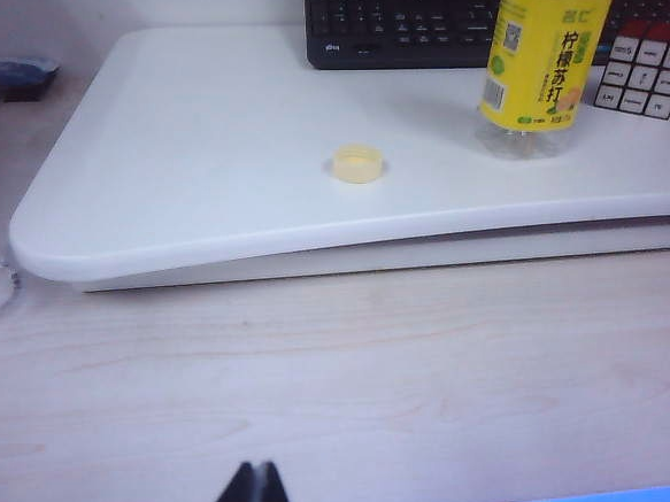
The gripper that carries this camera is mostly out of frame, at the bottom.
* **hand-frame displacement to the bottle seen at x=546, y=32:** right by 0.148 m, up by 0.051 m and forward by 0.285 m
